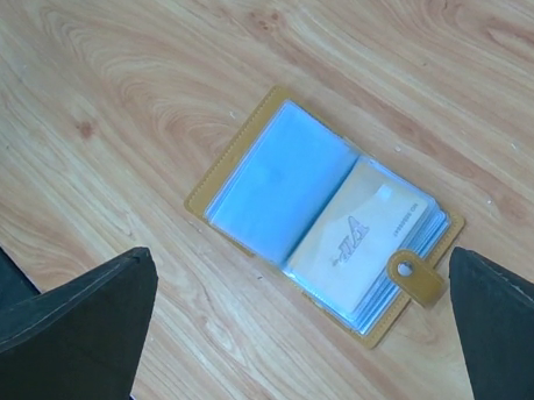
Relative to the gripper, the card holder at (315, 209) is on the right.
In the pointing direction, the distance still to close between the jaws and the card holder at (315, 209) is 5.0 inches.
